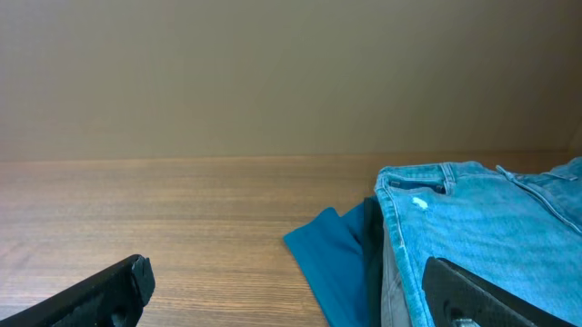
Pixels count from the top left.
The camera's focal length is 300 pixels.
To keep a napkin apart from the light blue denim jeans at (476, 216), which side of the photo, right or left, should it be placed on?
Options: right | left
left
Is it false that the light blue denim jeans at (476, 216) sits right of the photo's centre?
Options: yes | no
no
